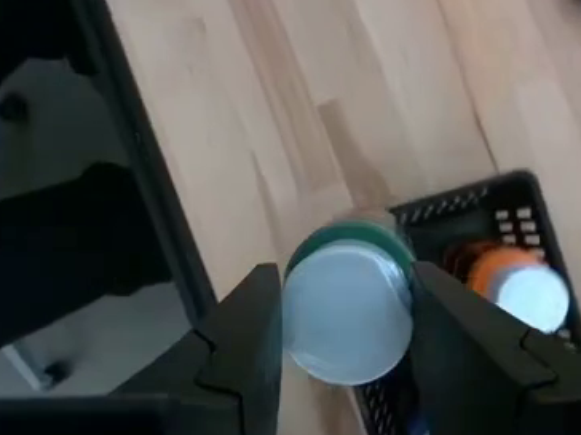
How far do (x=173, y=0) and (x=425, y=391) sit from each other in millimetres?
293

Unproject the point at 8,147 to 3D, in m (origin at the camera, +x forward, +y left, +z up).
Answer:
(1.239, 0.664, 0.166)

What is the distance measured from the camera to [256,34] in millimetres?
309

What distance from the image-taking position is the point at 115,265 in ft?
1.909

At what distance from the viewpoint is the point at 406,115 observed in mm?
300

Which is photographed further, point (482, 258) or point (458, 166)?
point (458, 166)

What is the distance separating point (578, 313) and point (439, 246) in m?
0.080

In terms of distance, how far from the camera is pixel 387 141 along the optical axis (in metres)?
0.302

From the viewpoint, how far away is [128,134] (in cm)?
32.1

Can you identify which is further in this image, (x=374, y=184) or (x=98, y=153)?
(x=98, y=153)

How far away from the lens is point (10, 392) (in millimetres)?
1168

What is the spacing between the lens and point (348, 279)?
9.5 centimetres

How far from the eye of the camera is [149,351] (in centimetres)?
117.9

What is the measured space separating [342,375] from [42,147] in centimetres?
129.3

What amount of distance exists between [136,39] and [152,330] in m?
0.954

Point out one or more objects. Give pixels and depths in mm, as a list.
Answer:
- green bottle [348, 301]: 95 mm
- crate [524, 214]: 255 mm

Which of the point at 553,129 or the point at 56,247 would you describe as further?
the point at 56,247

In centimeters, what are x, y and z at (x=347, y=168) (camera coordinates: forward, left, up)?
(30.5, -3.3, 2.9)
